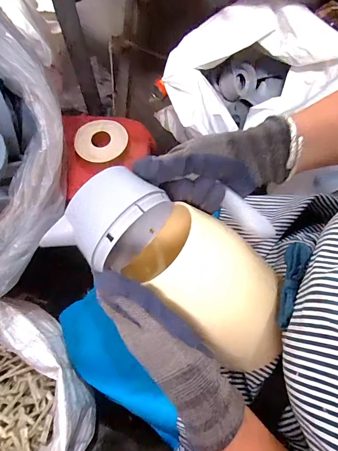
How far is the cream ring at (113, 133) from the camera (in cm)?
53.9
